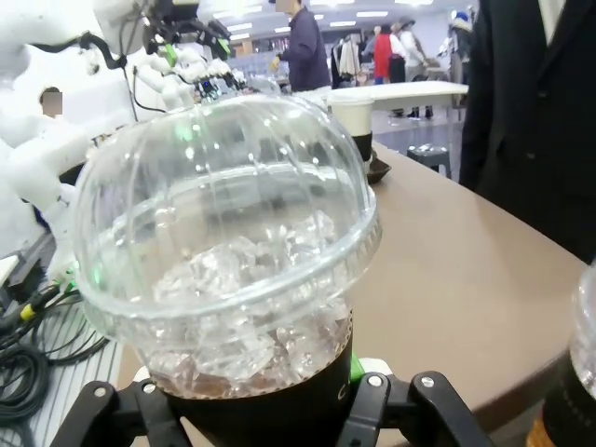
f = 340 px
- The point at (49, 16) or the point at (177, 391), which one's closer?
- Pretty sure it's the point at (177, 391).
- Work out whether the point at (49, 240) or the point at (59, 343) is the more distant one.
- That's the point at (49, 240).
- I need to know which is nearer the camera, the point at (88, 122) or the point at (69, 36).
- The point at (69, 36) is nearer the lens.
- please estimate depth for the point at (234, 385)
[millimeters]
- Close to 84 mm.
